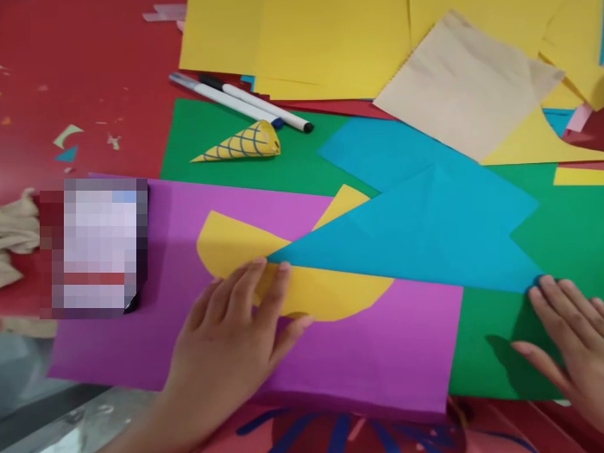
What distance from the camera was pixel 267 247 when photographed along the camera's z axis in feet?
0.909

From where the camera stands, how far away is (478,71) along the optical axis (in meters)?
0.202

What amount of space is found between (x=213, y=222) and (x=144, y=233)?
68 mm

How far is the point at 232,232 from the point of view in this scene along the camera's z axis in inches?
11.30

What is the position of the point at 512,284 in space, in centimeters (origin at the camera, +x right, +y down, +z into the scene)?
(19.5, 7.2, 21.6)

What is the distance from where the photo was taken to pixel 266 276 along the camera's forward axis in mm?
265

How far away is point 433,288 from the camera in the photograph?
0.236 metres

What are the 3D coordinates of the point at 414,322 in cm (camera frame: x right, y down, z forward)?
(10.5, 12.0, 23.9)

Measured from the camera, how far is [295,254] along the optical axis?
269mm

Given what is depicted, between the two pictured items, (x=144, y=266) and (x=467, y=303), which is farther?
(x=144, y=266)

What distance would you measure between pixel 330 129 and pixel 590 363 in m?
0.332

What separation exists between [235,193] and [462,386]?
32.4cm

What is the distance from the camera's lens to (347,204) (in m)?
0.255

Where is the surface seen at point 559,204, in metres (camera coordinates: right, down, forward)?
(0.238, -0.027, 0.203)

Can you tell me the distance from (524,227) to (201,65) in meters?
0.368

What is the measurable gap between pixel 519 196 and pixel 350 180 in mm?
161

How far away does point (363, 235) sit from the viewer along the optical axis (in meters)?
0.251

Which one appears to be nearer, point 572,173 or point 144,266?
point 572,173

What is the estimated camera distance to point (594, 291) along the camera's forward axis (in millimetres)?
198

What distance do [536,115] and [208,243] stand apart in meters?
0.346

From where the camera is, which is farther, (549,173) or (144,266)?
(144,266)
